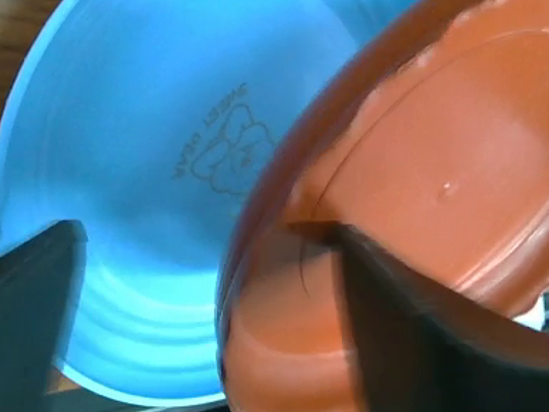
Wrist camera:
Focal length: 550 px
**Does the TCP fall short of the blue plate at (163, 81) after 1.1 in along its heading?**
Yes.

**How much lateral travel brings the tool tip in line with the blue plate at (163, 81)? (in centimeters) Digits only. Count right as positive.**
-1.7

